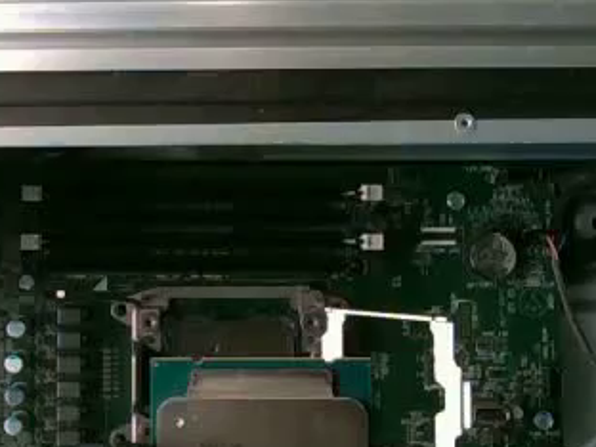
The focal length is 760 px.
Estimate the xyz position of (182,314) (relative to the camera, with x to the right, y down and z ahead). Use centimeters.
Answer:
(-5.0, 3.9, 32.7)

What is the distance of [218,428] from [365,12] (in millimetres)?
257

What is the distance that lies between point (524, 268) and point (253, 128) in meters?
0.197

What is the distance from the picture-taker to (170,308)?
32.6 cm

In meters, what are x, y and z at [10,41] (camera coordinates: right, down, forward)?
(-0.137, -0.087, 0.343)

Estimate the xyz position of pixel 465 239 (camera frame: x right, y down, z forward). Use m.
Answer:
(0.072, 0.007, 0.341)

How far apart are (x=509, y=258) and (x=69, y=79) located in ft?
0.719

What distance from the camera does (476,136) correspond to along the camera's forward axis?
0.188 m

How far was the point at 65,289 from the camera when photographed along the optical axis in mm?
324

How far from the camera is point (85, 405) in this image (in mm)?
323

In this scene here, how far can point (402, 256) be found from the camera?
1.108 feet

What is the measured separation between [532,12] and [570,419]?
0.617 ft

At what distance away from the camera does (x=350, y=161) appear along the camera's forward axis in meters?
0.336

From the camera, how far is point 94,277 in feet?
1.067

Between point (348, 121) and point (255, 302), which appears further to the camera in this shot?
point (255, 302)

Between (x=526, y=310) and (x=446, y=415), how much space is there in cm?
7.7

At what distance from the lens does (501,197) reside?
343 mm

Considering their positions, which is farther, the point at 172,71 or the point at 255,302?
the point at 255,302

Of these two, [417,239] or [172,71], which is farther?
[417,239]

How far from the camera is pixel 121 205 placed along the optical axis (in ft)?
1.068

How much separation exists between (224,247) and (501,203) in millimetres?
123
